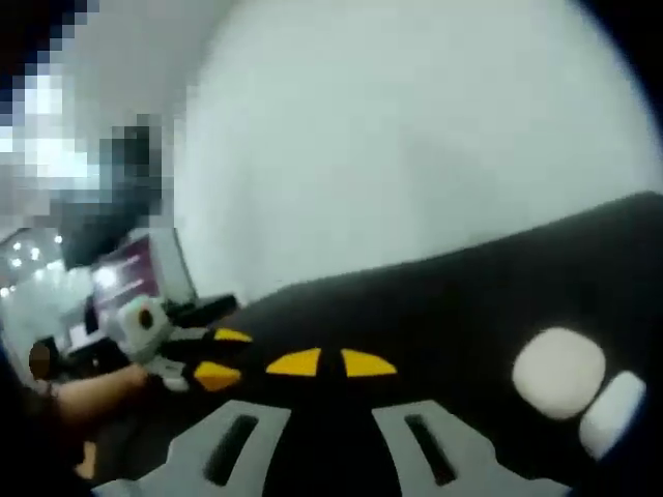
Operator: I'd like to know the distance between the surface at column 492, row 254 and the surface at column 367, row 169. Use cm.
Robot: 34.7
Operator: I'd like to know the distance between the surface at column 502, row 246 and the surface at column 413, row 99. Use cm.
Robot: 35.1
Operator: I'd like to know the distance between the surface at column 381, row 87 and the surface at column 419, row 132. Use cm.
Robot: 14.5
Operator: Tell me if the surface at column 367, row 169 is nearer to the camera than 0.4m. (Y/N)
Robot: N.
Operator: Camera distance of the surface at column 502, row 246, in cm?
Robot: 30.3
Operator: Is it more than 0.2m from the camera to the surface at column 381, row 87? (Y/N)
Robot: Y.
